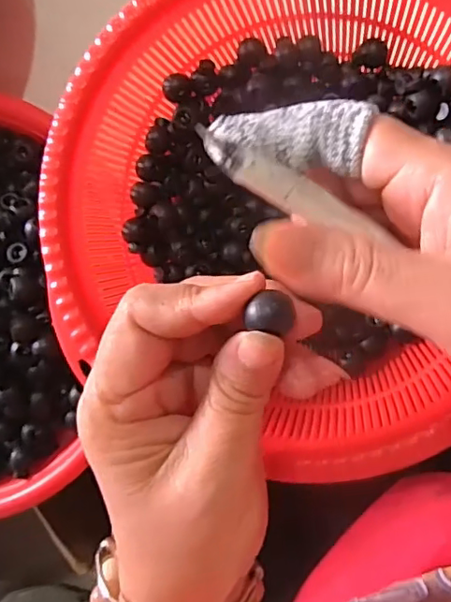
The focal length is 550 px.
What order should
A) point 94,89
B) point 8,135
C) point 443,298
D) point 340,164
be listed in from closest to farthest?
point 443,298 < point 340,164 < point 94,89 < point 8,135

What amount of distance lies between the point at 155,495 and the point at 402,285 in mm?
101

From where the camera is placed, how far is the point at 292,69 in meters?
0.275

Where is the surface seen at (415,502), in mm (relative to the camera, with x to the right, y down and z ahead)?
(116, 120, 337)

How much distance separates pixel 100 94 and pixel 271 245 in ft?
0.519

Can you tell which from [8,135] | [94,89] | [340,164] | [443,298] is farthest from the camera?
[8,135]

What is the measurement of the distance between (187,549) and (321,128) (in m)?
0.136

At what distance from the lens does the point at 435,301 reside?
0.136m

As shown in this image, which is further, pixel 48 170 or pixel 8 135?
pixel 8 135

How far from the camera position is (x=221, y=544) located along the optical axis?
0.182m

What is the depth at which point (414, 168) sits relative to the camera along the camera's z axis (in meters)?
0.149

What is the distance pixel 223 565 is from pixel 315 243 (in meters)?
0.110

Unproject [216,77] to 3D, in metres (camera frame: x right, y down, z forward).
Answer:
(-0.005, -0.121, 0.286)

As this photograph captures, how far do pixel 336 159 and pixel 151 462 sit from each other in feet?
0.364

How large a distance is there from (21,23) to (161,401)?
29.3 cm

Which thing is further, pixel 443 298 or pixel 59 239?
pixel 59 239

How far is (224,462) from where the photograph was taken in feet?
0.573

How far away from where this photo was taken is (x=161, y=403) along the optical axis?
0.613ft

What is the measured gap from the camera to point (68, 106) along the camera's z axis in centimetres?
25.7

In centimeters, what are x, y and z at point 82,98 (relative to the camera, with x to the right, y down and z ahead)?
(-6.6, -9.6, 25.6)

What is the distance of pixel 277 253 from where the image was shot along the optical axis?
147 mm

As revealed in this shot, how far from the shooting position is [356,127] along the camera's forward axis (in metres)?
0.157
